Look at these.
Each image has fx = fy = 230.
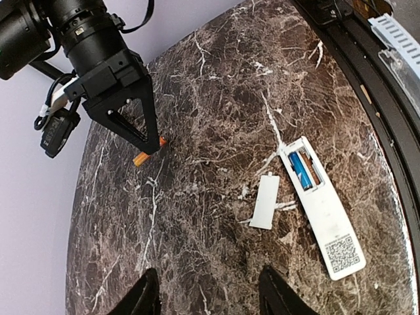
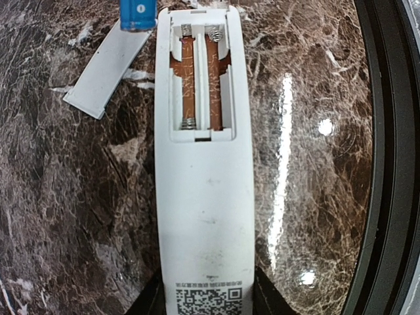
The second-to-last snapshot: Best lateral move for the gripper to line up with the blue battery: right.
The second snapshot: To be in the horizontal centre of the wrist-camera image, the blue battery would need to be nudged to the right.
